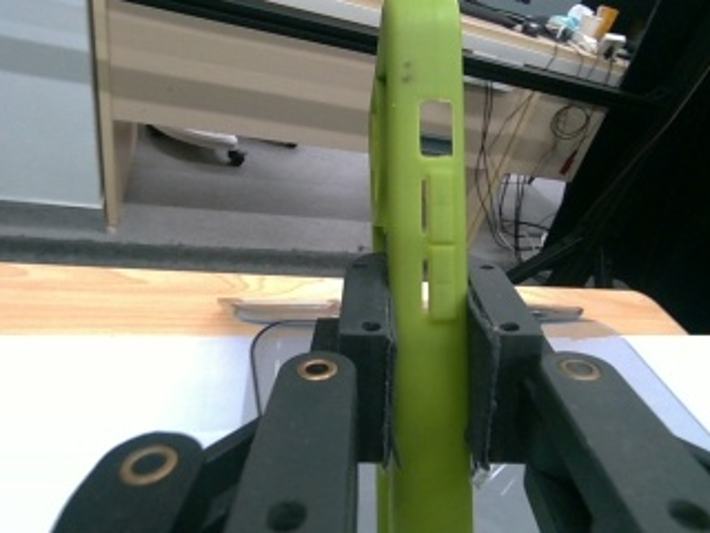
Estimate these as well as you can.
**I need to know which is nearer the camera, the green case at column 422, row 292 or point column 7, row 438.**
green case at column 422, row 292

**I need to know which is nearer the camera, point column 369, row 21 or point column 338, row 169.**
point column 369, row 21

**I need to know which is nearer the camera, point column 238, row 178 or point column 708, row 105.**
point column 708, row 105

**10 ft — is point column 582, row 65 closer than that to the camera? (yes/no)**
yes

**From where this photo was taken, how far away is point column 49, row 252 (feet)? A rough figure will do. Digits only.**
4

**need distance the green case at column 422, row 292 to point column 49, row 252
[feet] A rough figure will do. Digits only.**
5

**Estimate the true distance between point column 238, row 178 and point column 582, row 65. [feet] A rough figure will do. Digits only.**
4

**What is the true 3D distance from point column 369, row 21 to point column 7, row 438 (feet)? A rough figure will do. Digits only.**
4

